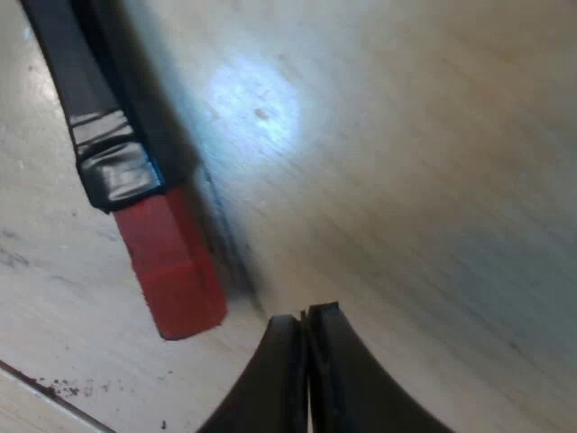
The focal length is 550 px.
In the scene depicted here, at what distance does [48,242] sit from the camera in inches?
8.14

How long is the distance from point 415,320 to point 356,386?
0.130 m

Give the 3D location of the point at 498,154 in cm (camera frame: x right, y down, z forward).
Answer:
(6.9, -2.5, 18.9)

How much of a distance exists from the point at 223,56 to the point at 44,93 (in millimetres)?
64

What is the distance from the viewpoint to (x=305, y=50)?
0.603 ft

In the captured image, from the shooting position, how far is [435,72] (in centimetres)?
18.3

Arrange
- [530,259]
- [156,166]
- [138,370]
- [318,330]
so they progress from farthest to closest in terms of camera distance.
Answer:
[138,370], [530,259], [156,166], [318,330]

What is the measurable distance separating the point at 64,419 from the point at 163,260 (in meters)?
0.096

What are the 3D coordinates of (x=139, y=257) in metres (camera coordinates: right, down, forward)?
(-0.051, 0.010, 0.181)

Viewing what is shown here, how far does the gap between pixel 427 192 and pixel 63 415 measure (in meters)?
0.169

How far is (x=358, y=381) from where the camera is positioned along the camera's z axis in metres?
0.083

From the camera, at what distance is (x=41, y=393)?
0.223m

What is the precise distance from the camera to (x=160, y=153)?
0.643ft

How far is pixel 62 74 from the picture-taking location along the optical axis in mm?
168

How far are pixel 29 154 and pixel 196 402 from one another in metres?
0.113

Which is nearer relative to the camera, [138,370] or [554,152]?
[554,152]

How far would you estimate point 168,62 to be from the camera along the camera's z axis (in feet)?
0.616

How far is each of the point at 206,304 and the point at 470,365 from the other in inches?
4.04

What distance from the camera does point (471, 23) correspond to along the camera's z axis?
0.179 m

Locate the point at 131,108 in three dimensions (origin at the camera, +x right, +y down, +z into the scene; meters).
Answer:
(-0.052, -0.037, 0.175)

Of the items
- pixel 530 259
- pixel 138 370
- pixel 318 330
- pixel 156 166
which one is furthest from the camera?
pixel 138 370

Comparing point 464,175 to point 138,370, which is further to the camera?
point 138,370
